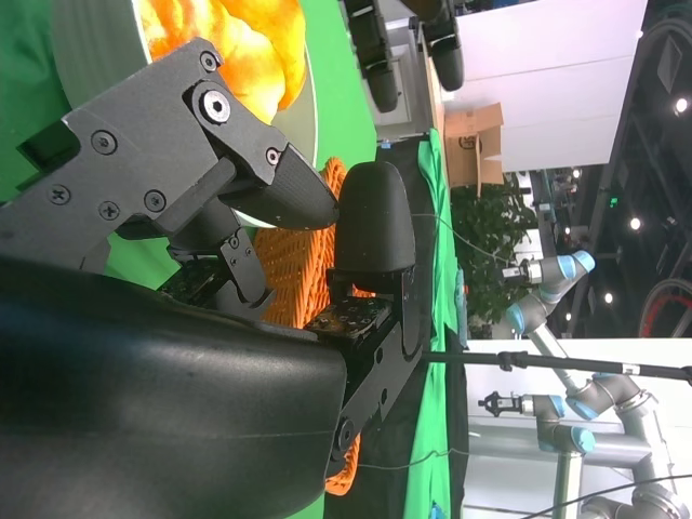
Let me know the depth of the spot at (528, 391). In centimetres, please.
Maybe 196.6cm.
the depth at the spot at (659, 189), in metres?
About 4.745m from the camera.
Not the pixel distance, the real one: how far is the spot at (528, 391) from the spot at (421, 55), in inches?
The distance is about 69.1in.
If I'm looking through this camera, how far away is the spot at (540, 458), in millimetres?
About 1559mm from the camera.
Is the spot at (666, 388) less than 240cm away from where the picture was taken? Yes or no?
yes
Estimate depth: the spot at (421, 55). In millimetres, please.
2160mm.
